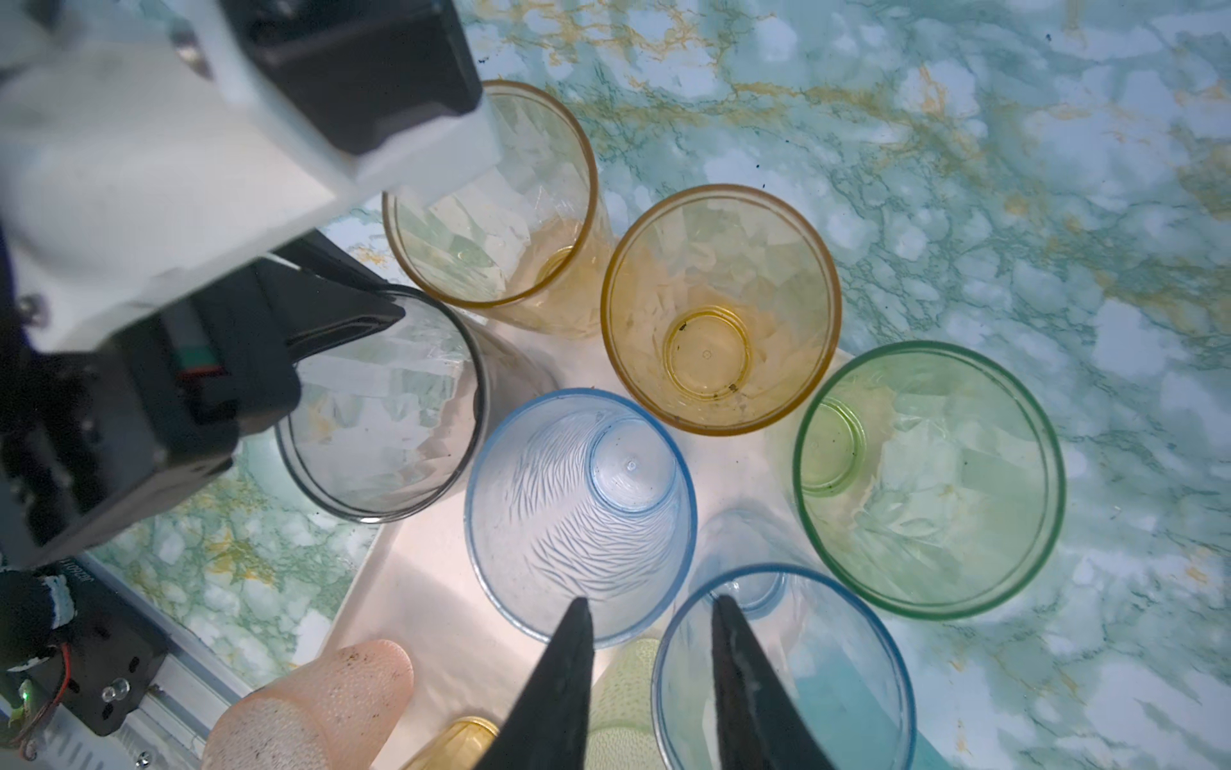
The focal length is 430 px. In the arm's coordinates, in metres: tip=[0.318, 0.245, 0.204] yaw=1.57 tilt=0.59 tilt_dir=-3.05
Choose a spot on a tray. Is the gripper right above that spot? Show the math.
Tray: at (427, 601)
Where the gripper would land: (651, 549)
Error right in the picture ≈ -0.160 m
Error up in the picture ≈ -0.069 m
Picture right, in the arm's axes = (cos(yaw), sin(yaw)) = (cos(1.57), sin(1.57)) = (0.001, 1.000)
Picture up, in the arm's axes = (-sin(yaw), cos(yaw)) = (-1.000, 0.001)
Move = error right × picture right + error up × picture up = -0.160 × (0.001, 1.000) + (-0.069) × (-1.000, 0.001) = (0.069, -0.160) m
Target = tip + move = (0.318, 0.245) + (0.069, -0.160) = (0.387, 0.085) m
Distance to move = √(0.069² + (-0.160)²) = 0.174 m
Lined up (within 0.02 m)? 0.174 ≥ 0.02, so no
